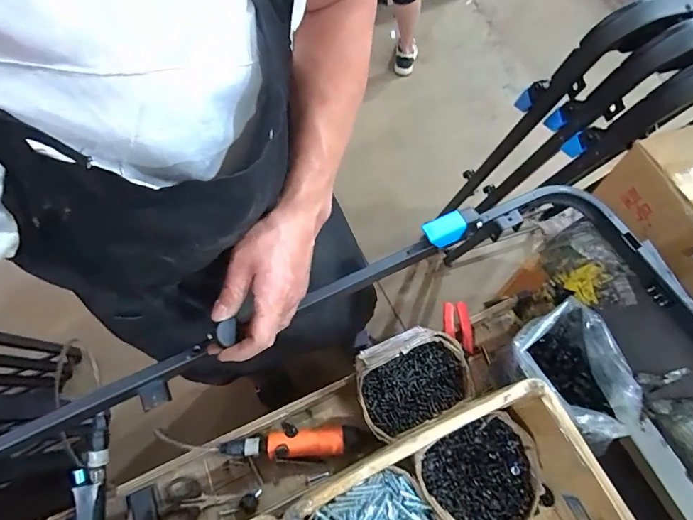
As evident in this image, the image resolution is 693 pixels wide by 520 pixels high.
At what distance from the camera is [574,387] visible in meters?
0.582

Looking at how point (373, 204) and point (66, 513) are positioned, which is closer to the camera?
point (66, 513)

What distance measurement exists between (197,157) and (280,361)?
34.09 inches

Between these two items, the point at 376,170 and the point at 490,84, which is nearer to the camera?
the point at 490,84

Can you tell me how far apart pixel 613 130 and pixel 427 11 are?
6.187 feet

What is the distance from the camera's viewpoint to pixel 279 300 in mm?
408

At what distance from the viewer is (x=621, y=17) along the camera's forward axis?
1.922 ft

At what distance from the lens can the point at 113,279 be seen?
385 millimetres

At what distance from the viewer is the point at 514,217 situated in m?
0.557

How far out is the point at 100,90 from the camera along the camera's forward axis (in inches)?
8.83

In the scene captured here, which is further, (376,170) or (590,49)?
(376,170)

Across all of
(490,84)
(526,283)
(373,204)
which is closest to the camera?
(526,283)

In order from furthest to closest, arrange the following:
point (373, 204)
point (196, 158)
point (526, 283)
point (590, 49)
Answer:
point (373, 204) > point (526, 283) > point (590, 49) > point (196, 158)

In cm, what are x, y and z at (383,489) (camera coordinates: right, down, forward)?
(5.0, 30.1, 53.5)

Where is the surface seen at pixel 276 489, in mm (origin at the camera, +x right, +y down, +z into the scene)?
(-107, 359, 653)

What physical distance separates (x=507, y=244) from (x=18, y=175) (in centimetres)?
161.0

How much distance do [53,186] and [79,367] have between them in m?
1.410

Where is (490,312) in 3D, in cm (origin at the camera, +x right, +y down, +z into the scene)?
(27.3, 10.0, 75.4)

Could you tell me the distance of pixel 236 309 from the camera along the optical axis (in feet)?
1.390

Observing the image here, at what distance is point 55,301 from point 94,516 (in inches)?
29.23

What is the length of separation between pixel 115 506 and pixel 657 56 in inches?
41.09

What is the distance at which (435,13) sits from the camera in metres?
2.257

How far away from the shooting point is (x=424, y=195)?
2.110 meters
